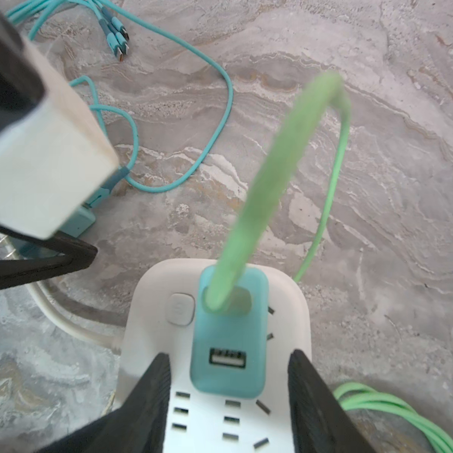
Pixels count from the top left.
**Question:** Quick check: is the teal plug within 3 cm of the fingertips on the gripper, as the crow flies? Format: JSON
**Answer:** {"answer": true}

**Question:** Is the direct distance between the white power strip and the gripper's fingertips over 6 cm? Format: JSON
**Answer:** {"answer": false}

